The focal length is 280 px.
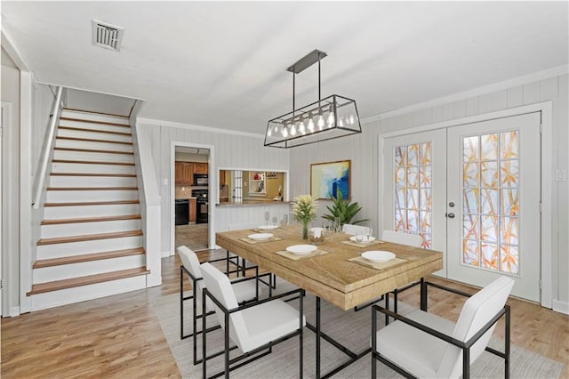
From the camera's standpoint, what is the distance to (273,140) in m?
2.91

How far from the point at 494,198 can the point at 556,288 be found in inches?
41.1

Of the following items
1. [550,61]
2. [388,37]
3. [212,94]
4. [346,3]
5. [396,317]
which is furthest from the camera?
[212,94]

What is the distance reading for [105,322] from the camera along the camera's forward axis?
102 inches

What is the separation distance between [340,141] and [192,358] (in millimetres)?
4193

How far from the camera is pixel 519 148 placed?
3049 mm

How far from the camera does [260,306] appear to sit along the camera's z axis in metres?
1.95

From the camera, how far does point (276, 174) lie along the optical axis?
24.2 feet

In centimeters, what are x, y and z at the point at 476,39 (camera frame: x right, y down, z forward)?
(154, -120, 221)

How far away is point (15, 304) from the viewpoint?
107 inches

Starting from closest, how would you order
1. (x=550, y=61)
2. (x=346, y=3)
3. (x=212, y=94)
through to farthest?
(x=346, y=3) → (x=550, y=61) → (x=212, y=94)

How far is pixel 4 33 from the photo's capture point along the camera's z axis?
2.11 m

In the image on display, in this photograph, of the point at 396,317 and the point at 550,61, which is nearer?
the point at 396,317

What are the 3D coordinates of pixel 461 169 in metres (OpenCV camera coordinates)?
(2.26, -0.26, 3.53)

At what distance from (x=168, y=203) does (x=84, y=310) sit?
2.40 metres

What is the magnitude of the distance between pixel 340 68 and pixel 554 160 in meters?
2.38

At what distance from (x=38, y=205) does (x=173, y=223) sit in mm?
2195

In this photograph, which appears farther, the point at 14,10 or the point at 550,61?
the point at 550,61

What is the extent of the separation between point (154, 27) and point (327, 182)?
4041 mm

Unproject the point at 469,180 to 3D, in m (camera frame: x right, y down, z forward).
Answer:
(2.32, -0.12, 3.47)

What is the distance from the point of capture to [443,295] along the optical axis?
3.19 m

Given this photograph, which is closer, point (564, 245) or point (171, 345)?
point (171, 345)

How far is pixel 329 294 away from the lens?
153 centimetres
